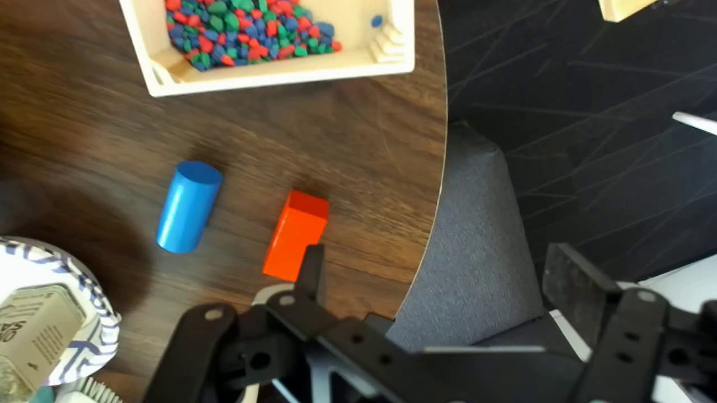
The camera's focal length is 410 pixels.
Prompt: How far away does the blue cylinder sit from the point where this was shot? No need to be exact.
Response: About 27 cm.

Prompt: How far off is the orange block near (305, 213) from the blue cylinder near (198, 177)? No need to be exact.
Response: My estimate is 7 cm.

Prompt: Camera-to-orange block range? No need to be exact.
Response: The orange block sits about 28 cm away.

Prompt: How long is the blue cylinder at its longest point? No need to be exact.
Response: Around 7 cm long.

